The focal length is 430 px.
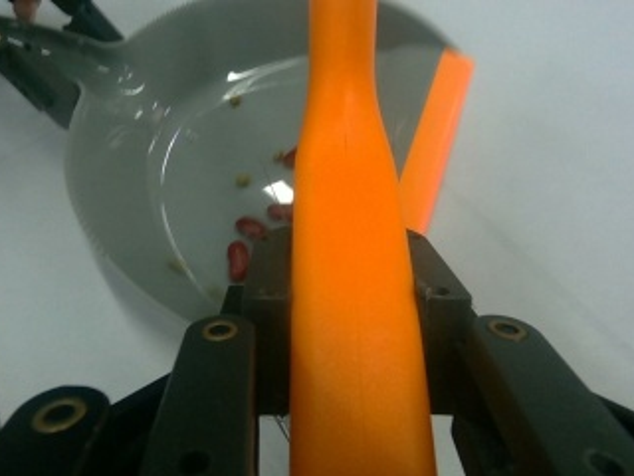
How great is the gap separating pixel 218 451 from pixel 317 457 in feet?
0.076

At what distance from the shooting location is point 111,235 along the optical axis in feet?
0.551

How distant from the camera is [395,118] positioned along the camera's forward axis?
206 mm

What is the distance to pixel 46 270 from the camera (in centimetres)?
18.6

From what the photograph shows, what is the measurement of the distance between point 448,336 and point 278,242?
0.042 meters

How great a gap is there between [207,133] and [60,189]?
78 millimetres

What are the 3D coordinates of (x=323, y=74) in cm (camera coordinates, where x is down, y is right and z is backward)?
(-3.9, 0.2, -10.2)

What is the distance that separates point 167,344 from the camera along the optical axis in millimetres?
165

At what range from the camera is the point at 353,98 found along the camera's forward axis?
0.326 feet

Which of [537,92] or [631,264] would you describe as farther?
[537,92]

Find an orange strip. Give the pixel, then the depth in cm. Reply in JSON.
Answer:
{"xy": [434, 139], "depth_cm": 19.6}

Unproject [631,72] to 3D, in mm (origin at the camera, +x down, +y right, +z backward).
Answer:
(-77, 146, -206)

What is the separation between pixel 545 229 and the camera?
17.3 cm

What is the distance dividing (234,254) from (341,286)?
0.107m

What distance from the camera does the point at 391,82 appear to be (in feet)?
0.714

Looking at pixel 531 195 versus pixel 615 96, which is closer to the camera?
pixel 531 195

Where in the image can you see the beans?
[240,260]

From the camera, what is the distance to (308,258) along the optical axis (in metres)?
0.082

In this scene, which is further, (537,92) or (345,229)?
(537,92)
